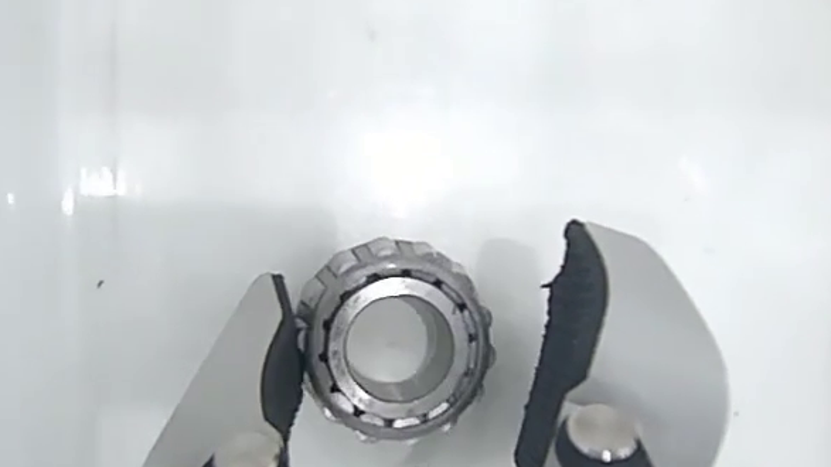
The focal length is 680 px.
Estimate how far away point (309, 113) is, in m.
0.131
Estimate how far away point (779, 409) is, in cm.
14.5
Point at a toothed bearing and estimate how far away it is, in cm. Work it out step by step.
Position in the image: (398, 341)
Edges: (385, 237), (409, 438)
Span in pixels = sqrt((409 - 385)**2 + (438 - 237)**2) = 202 px
True span ~ 3.6 cm
Depth = focal length * true span / span in pixels = 680 * 3.6 / 202 = 12.1 cm
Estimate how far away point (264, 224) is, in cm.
13.1
